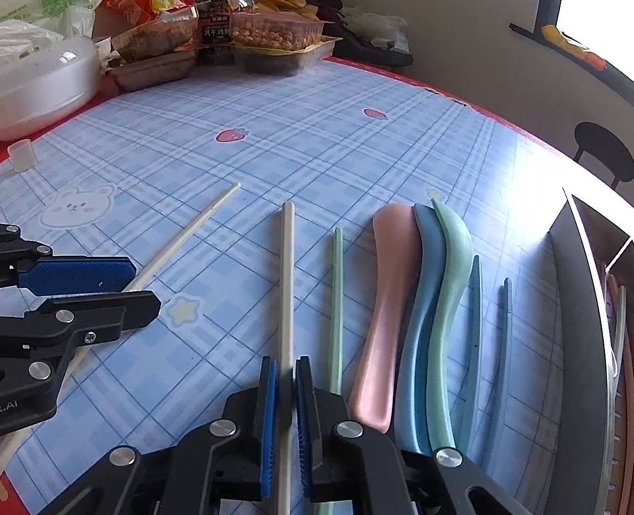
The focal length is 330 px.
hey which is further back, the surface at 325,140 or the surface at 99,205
the surface at 325,140
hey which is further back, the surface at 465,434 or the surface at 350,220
the surface at 350,220
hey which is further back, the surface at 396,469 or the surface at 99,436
the surface at 99,436
